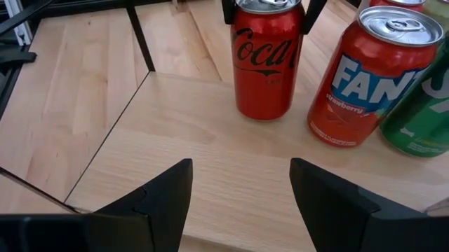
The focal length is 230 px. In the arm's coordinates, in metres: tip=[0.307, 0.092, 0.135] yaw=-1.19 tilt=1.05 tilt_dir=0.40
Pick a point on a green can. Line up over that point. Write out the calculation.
Green can: at (421, 111)
Spot straight below the gripper: (239, 230)
Offset right in the image ≈ 0.161 m
Offset up in the image ≈ 0.083 m
Image right, in the arm's axes = (cos(yaw), sin(yaw)) = (cos(-1.19), sin(-1.19)) = (0.372, -0.928)
Image up, in the arm's axes = (-sin(yaw), cos(yaw)) = (0.928, 0.372)
Move = offset right · image right + offset up · image up = 0.161 · (0.372, -0.928) + 0.083 · (0.928, 0.372) = (0.137, -0.119) m
Goal = tip + move = (0.307, 0.092) + (0.137, -0.119) = (0.444, -0.027) m
Distance to move = √(0.137² + (-0.119)²) = 0.181 m
Lined up before the move (within 0.02 m)? 0.181 ≥ 0.02, so no
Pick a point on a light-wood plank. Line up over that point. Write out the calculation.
Light-wood plank: at (210, 140)
Spot straight below the gripper: (239, 230)
Offset right in the image ≈ -0.028 m
Offset up in the image ≈ 0.093 m
Image right, in the arm's axes = (cos(yaw), sin(yaw)) = (cos(-1.19), sin(-1.19)) = (0.372, -0.928)
Image up, in the arm's axes = (-sin(yaw), cos(yaw)) = (0.928, 0.372)
Move = offset right · image right + offset up · image up = -0.028 · (0.372, -0.928) + 0.093 · (0.928, 0.372) = (0.076, 0.061) m
Goal = tip + move = (0.307, 0.092) + (0.076, 0.061) = (0.383, 0.153) m
Distance to move = √(0.076² + 0.061²) = 0.097 m
Lined up before the move (within 0.02 m)? 0.097 ≥ 0.02, so no
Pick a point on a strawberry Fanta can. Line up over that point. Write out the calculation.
Strawberry Fanta can: at (365, 83)
Spot straight below the gripper: (239, 230)
Offset right in the image ≈ 0.096 m
Offset up in the image ≈ 0.081 m
Image right, in the arm's axes = (cos(yaw), sin(yaw)) = (cos(-1.19), sin(-1.19)) = (0.372, -0.928)
Image up, in the arm's axes = (-sin(yaw), cos(yaw)) = (0.928, 0.372)
Move = offset right · image right + offset up · image up = 0.096 · (0.372, -0.928) + 0.081 · (0.928, 0.372) = (0.111, -0.059) m
Goal = tip + move = (0.307, 0.092) + (0.111, -0.059) = (0.418, 0.033) m
Distance to move = √(0.111² + (-0.059)²) = 0.126 m
Lined up before the move (within 0.02 m)? 0.126 ≥ 0.02, so no
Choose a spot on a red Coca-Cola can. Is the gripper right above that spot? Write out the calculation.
Red Coca-Cola can: at (265, 63)
Spot straight below the gripper: (239, 230)
Offset right in the image ≈ 0.025 m
Offset up in the image ≈ 0.115 m
Image right, in the arm's axes = (cos(yaw), sin(yaw)) = (cos(-1.19), sin(-1.19)) = (0.372, -0.928)
Image up, in the arm's axes = (-sin(yaw), cos(yaw)) = (0.928, 0.372)
Move = offset right · image right + offset up · image up = 0.025 · (0.372, -0.928) + 0.115 · (0.928, 0.372) = (0.116, 0.020) m
Goal = tip + move = (0.307, 0.092) + (0.116, 0.020) = (0.423, 0.112) m
Distance to move = √(0.116² + 0.020²) = 0.118 m
Lined up (within 0.02 m)? 0.118 ≥ 0.02, so no
